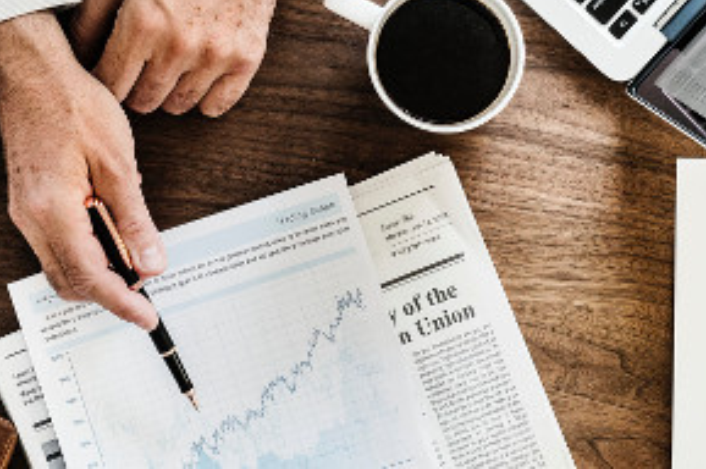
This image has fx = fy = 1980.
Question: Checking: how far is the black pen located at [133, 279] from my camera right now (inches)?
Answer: 40.7 in

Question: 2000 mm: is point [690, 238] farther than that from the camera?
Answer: no

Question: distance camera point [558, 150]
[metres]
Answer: 1.066 m

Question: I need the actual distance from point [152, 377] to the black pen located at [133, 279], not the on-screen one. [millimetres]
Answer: 59 mm

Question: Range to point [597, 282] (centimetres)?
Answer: 106.8 cm

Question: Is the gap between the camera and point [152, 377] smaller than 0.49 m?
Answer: no

